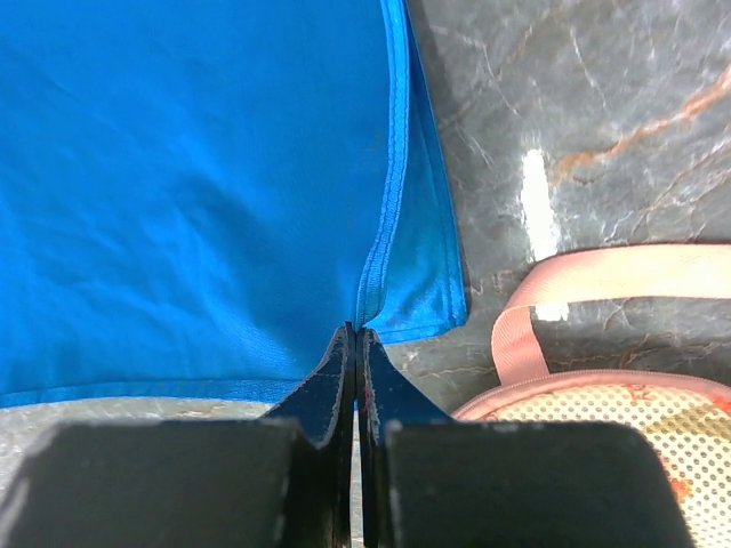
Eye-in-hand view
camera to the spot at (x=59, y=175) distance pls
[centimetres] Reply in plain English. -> Measured from the camera, the spot at (x=59, y=175) is 23.3 cm away.
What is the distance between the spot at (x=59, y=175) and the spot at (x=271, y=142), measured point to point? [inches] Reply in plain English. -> The spot at (x=271, y=142) lies at a distance from the spot at (x=59, y=175) of about 4.9 in.
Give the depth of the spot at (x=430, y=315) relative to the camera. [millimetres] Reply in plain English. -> The spot at (x=430, y=315) sits 206 mm from the camera.
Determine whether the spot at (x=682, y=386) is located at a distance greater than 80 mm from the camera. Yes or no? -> yes
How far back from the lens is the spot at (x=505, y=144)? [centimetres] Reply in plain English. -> The distance between the lens and the spot at (x=505, y=144) is 17.7 cm.
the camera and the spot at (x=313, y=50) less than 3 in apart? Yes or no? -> no
